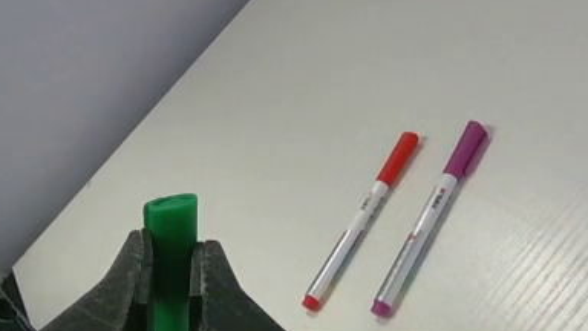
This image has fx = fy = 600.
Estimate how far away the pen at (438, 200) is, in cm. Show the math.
Real span ≈ 14.0 cm
Edge pixels: (377, 316), (479, 124)
Span in pixels = √((479 − 377)² + (316 − 124)²) = 217 px
Distance = focal length × real span / span in pixels = 600 × 14.0 / 217 = 38.7 cm
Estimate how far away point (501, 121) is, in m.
0.386
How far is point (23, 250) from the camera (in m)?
0.766
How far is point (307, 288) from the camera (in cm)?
40.8
